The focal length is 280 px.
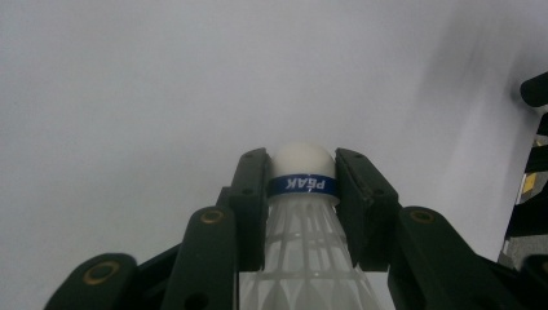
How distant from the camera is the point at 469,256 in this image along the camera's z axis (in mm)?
55

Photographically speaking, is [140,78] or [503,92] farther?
[503,92]

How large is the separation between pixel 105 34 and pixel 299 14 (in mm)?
117

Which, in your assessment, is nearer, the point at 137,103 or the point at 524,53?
the point at 137,103

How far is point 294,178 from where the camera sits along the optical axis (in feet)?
0.259

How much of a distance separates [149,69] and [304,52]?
95mm

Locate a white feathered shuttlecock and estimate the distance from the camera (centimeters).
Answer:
(304,213), 7.6 centimeters

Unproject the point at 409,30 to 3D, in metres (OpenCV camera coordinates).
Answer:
(0.105, -0.097, 0.217)

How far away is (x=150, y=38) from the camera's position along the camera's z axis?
152 millimetres

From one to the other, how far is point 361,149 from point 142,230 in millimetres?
134

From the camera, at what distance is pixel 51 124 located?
128 mm

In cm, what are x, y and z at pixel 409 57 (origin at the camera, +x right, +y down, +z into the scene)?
(10.2, -7.4, 21.1)

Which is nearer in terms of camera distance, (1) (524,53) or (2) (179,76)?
(2) (179,76)

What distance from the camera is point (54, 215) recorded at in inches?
4.79

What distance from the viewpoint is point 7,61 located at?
12.8 centimetres

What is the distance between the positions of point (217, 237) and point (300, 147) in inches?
1.43

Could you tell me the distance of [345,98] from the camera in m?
0.185

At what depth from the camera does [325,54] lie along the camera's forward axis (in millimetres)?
187
